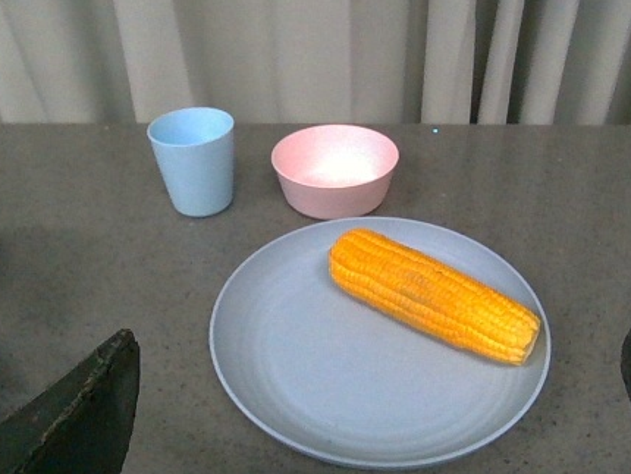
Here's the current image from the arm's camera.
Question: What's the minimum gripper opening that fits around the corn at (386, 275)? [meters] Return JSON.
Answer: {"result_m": 0.047}

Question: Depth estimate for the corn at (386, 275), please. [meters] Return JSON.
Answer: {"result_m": 0.407}

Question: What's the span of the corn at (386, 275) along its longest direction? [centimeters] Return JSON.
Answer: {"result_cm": 15.4}

